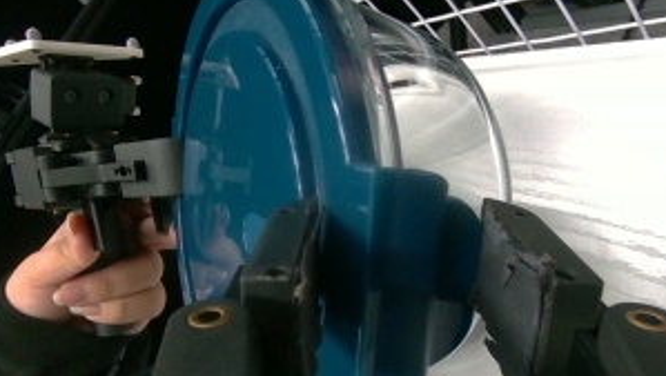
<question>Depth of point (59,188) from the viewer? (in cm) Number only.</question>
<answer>23.1</answer>
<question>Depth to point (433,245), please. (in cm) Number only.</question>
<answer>8.9</answer>
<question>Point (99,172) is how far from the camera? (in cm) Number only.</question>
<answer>22.2</answer>
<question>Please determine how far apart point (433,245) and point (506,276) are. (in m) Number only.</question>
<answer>0.014</answer>
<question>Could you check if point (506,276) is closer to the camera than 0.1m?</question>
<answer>Yes.</answer>
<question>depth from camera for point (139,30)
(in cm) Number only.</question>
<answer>108.0</answer>
